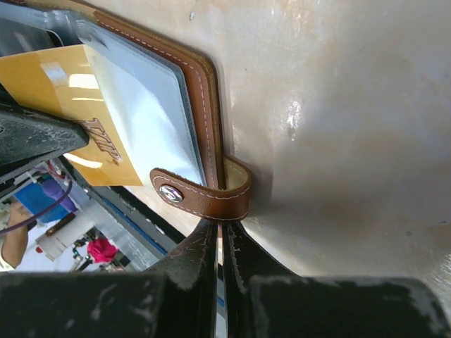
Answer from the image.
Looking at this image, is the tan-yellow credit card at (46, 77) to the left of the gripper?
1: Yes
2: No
1
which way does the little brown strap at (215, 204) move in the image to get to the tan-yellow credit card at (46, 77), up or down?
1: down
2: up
2
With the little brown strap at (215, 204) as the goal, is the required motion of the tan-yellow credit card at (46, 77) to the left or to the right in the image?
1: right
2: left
1
